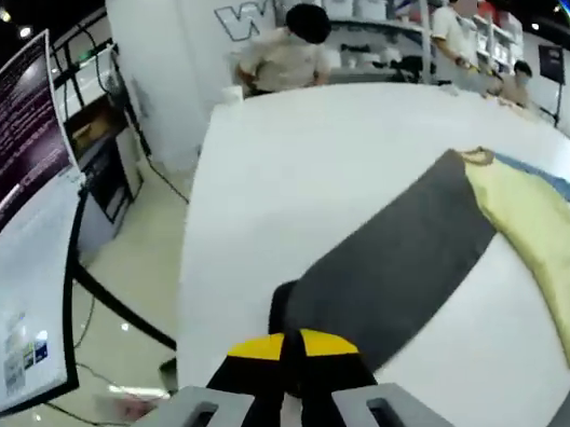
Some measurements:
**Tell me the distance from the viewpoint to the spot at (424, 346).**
0.144m

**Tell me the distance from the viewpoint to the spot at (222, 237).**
0.278m

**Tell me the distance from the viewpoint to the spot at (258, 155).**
0.431m

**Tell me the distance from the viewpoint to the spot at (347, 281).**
0.191m

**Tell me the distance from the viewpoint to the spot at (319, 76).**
1.173m

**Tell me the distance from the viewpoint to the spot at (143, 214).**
1.737m

